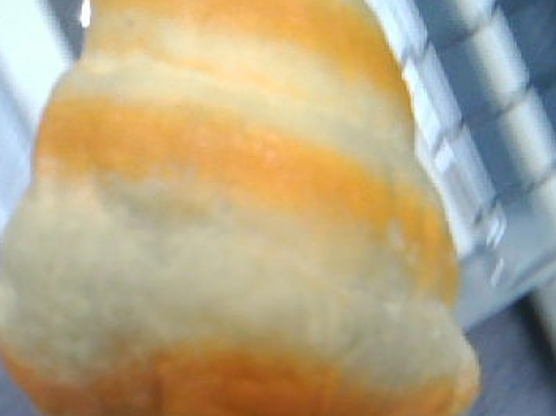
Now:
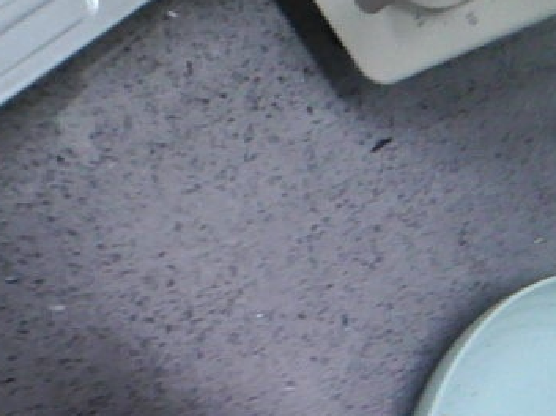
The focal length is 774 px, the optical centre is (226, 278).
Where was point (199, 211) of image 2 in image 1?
out of view
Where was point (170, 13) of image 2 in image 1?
hidden
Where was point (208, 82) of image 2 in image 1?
hidden
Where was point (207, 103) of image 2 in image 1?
hidden
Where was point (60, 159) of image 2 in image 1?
out of view
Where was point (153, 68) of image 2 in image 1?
hidden
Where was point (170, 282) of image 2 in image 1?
out of view
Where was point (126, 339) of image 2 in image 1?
out of view
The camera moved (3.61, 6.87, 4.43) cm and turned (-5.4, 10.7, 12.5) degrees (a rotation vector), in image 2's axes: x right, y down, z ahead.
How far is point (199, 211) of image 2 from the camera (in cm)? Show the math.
Match in image 1: out of view, so can't triangulate
Depth ≈ 25.8 cm
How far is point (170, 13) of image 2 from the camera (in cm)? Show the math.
Match in image 1: hidden, so can't triangulate
Depth ≈ 25.7 cm
